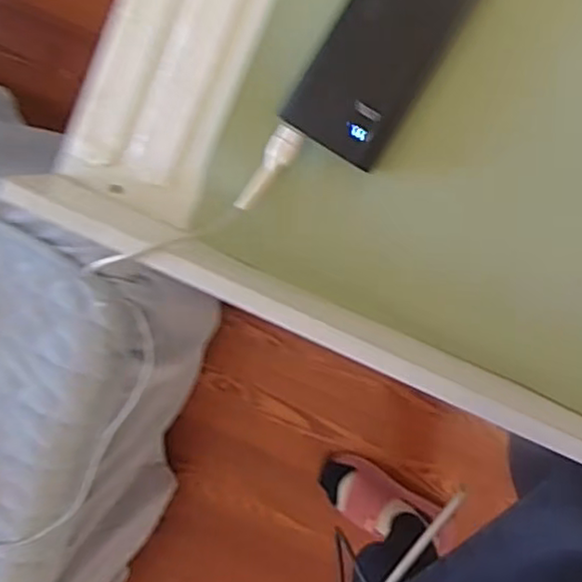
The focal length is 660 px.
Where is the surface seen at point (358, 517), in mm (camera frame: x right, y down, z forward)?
(121, 382, 1181)

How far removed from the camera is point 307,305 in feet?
1.373

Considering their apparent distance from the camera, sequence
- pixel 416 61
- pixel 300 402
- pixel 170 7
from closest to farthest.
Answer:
pixel 416 61 < pixel 170 7 < pixel 300 402

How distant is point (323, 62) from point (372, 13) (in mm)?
40

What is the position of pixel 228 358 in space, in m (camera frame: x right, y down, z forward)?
(-0.105, 0.112, 1.199)

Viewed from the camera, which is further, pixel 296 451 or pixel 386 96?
pixel 296 451

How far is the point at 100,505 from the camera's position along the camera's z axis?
963 millimetres

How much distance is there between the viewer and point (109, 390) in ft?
2.607

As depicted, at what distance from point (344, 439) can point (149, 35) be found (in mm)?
907

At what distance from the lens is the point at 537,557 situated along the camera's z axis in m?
0.548

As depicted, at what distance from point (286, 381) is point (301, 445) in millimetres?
118

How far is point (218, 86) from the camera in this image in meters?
0.413

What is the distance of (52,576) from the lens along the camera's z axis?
0.918m

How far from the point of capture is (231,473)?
4.195ft

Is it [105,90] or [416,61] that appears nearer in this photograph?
[416,61]

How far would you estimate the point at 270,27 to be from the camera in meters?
0.398

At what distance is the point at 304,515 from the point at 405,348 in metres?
0.880

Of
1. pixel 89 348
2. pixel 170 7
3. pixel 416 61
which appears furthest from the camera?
pixel 89 348

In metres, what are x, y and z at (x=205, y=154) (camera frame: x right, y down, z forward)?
(-0.054, -0.088, 0.422)

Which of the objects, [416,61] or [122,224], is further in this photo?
[122,224]

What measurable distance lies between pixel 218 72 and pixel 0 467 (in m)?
0.621

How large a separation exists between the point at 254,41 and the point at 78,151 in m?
0.136

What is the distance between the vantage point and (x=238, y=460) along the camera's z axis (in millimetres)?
1269
